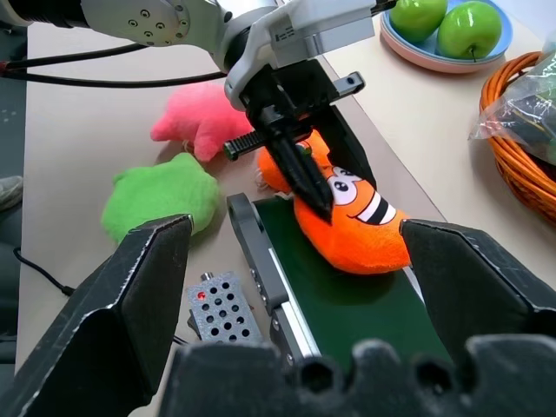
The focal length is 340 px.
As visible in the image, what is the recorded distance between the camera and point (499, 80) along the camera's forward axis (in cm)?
38.8

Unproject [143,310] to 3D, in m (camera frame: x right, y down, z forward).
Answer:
(-0.025, 0.020, 0.065)

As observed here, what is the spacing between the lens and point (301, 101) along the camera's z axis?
0.229 metres

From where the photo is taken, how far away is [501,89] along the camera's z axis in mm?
392

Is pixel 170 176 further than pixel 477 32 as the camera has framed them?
No

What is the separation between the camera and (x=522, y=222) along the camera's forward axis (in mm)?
356

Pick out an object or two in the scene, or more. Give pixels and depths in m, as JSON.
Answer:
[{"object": "toy", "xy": [356, 229], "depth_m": 0.224}]

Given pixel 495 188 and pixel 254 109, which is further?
pixel 495 188

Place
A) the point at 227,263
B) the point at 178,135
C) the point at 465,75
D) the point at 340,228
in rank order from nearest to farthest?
the point at 340,228
the point at 227,263
the point at 178,135
the point at 465,75

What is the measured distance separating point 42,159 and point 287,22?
0.311 meters

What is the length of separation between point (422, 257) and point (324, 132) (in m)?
0.187

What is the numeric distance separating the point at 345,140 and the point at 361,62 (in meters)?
0.308

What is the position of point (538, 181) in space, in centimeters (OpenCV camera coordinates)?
(23.8, -2.3, 30.5)

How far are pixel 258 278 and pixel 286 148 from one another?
0.091 metres

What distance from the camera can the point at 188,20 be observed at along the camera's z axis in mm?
248

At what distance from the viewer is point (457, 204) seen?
36.3 cm

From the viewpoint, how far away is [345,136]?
10.04 inches

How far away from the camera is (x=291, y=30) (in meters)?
0.168
